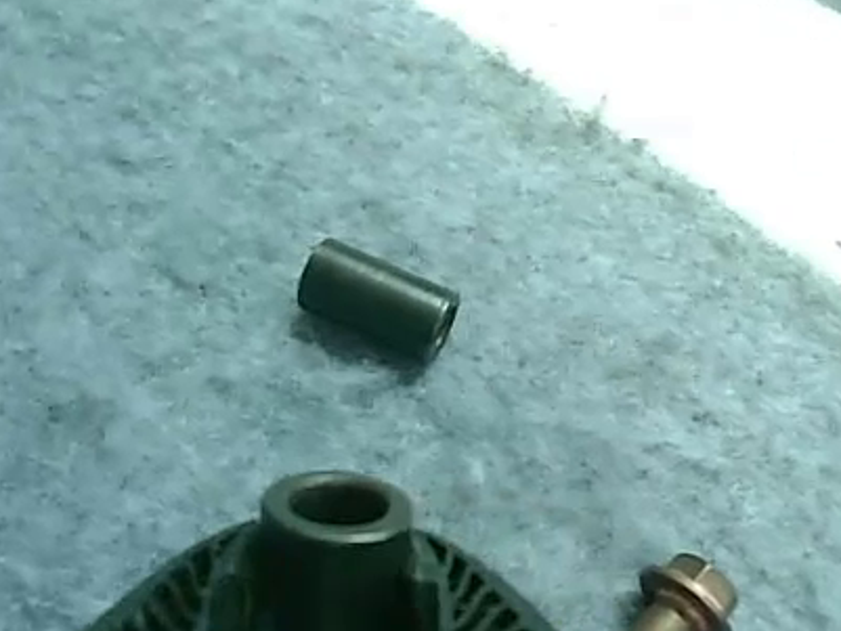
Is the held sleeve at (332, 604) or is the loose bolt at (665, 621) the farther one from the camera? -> The loose bolt.
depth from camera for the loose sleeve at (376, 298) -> Around 21.4 centimetres.
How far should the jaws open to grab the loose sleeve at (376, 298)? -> Around 1.8 centimetres.
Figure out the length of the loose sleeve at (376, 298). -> Around 3.6 centimetres.
